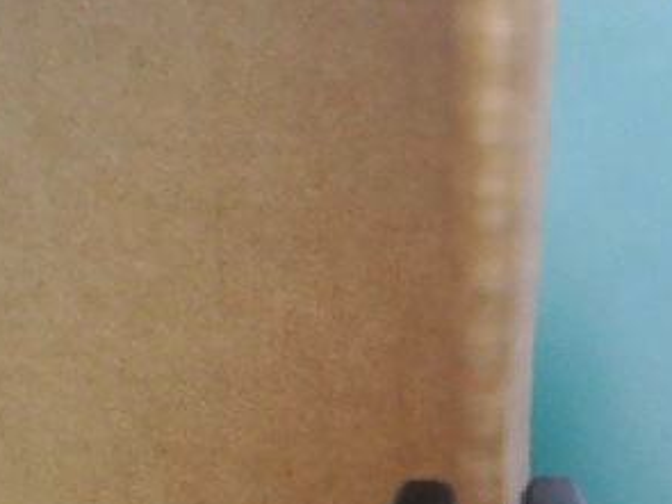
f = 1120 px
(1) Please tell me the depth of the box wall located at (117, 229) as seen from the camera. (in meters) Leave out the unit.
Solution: 0.173
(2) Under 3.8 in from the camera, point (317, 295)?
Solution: no
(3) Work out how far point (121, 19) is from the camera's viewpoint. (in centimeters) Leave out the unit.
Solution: 16.0
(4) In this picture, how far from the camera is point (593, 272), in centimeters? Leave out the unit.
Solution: 37.4
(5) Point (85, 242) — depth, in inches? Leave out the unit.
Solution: 6.9
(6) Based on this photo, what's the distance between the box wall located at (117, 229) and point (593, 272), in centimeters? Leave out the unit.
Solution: 23.4
